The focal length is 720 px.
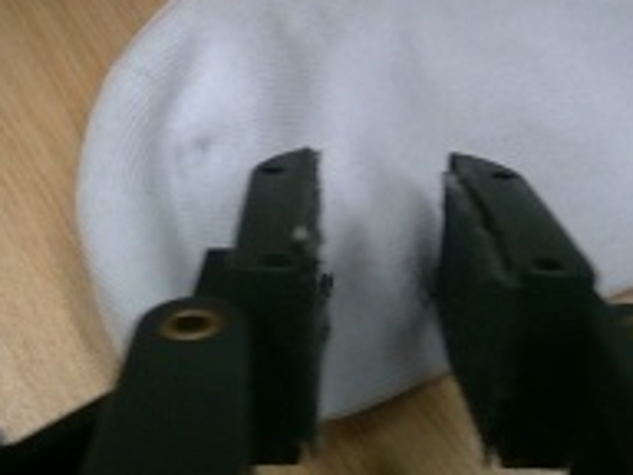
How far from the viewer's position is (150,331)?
2.70 inches

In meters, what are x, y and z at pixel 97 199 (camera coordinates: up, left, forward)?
(0.006, 0.033, 0.107)

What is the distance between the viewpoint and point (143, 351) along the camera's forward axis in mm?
66

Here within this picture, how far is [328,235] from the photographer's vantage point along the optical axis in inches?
3.88

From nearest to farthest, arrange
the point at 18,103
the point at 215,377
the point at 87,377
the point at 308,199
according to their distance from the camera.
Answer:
the point at 215,377, the point at 308,199, the point at 87,377, the point at 18,103

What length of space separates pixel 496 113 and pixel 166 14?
0.200 ft

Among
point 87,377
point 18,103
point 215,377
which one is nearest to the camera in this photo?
point 215,377

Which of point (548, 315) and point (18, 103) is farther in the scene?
point (18, 103)

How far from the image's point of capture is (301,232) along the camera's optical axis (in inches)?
3.08

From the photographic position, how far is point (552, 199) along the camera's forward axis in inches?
4.67

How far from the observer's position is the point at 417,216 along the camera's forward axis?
10.0 centimetres

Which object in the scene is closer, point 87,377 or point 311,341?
point 311,341

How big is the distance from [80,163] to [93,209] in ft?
0.047

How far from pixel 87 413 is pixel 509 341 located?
4.2cm

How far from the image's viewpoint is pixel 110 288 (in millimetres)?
104

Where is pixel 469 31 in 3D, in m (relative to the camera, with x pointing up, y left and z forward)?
(0.039, -0.029, 0.134)

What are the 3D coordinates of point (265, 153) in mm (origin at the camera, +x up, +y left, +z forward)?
(12, 7, 103)

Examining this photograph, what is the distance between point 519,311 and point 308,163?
35 millimetres

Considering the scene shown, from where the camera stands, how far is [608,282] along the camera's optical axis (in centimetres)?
11.1

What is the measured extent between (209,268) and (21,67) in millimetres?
76

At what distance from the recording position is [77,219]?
0.116 m

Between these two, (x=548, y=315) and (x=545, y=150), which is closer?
(x=548, y=315)
